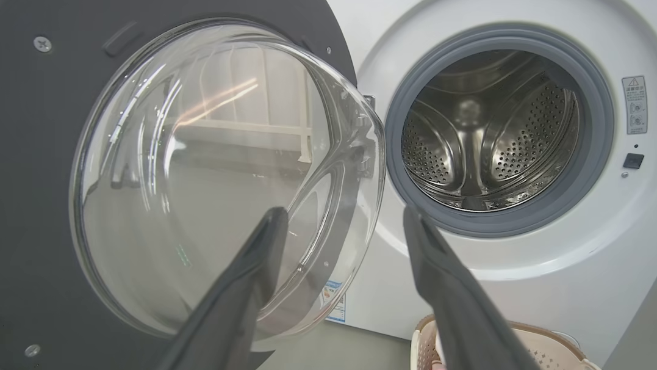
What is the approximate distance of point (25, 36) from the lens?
151 millimetres

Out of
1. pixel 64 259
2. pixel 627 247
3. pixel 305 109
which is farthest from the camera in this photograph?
pixel 627 247

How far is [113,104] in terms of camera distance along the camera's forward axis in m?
0.193

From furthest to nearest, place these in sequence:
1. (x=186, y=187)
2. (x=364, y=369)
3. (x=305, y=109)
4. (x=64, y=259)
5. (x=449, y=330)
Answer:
(x=364, y=369)
(x=305, y=109)
(x=186, y=187)
(x=64, y=259)
(x=449, y=330)

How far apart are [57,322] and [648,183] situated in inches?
27.77

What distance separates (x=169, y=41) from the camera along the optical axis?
21.5 cm

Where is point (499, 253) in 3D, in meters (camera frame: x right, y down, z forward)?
(0.323, 0.129, 0.538)

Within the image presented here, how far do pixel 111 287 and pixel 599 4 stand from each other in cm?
61.4

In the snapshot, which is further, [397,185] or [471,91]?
[471,91]

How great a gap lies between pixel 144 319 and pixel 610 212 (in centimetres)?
64.5

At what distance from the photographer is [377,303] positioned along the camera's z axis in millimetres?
653

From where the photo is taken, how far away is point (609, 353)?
521 mm

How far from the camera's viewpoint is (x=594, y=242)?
0.466 meters

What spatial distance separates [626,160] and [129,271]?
2.099 feet

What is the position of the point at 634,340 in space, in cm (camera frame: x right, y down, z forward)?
(76.6, 38.9, 66.0)

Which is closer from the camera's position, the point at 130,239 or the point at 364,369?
the point at 130,239

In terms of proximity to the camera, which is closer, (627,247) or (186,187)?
(186,187)

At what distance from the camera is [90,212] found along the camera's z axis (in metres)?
0.192

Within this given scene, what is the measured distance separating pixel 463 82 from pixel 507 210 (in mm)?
378

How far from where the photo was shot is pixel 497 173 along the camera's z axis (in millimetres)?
806

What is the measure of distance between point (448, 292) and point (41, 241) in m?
0.218

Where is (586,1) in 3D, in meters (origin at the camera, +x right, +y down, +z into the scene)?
(0.344, -0.246, 0.364)

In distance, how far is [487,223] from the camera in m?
0.531
